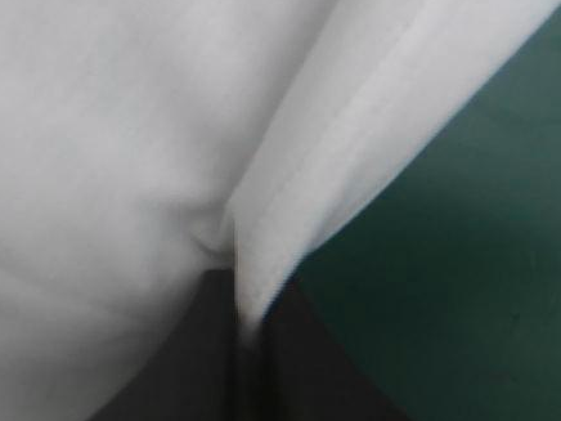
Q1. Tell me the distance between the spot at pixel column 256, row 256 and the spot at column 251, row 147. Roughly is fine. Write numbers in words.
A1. twenty millimetres

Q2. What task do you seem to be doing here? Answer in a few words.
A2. Handling a piece of cloth

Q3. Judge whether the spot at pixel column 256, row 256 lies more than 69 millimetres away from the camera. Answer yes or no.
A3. yes

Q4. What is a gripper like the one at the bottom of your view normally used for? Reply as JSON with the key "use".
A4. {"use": "grasping and holding objects"}

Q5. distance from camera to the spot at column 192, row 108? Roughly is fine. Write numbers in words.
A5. one hundred thirteen millimetres

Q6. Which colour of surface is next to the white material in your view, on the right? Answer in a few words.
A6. A dark green surface

